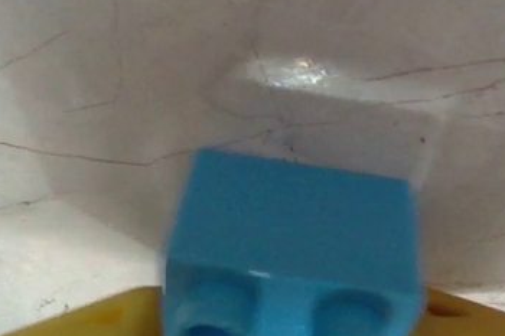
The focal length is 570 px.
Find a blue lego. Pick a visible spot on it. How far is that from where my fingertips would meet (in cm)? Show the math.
Where the fingertips would meet: at (272, 315), depth ≈ 9.3 cm
Blue lego: at (293, 286), depth ≈ 6.5 cm
Ahead = object depth - fingertip depth = 6.5 - 9.3 = -2.8 cm
Right of the fingertips ≈ 0.2 cm
Down from the fingertips ≈ -1.4 cm
Total distance = √(ahead² + right² + down²) = √((-2.8)² + 0.2² + (-1.4)²) = 3.1 cm
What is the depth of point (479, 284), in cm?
9.2
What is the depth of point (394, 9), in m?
0.064
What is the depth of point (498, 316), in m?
0.076
